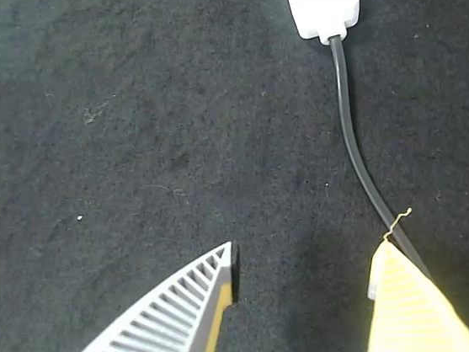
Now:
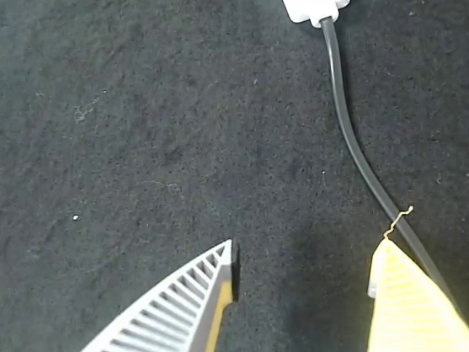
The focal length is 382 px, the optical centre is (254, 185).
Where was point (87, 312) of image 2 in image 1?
[87, 311]
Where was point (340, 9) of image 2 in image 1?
[348, 28]
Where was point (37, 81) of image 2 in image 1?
[47, 82]
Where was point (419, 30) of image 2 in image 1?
[423, 52]
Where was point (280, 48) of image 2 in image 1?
[289, 62]
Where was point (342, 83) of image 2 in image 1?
[347, 99]
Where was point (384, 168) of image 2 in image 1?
[385, 183]
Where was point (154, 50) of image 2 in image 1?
[165, 58]
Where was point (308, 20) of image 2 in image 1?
[317, 37]
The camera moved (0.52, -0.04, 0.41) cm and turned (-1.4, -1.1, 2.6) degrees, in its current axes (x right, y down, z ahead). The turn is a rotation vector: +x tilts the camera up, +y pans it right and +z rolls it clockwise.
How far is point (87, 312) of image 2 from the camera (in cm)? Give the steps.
In image 1: (87, 311)
Lens distortion: small
Corrected for the turn = (87, 311) rotated by (1.4, 1.1, -2.6) degrees = (102, 307)
Shift in x = 102 - 87 = 15 px
Pixels from centre = 102 - 254 = -152 px
Depth = (focal length · move right - pixels from centre · move ahead) / shift = (382 · 0.52 - (-152) · 0.41) / 15 = (198.64 - (-62.32)) / 15 = 260.96 / 15 = 17.4 cm
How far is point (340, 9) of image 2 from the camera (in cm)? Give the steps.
In image 1: (348, 28)
Lens distortion: small
Corrected for the turn = (348, 28) rotated by (1.4, 1.1, -2.6) degrees = (349, 12)
Shift in x = 349 - 340 = 9 px, too small to triangulate
Depth by eye ≈ 17.7 cm
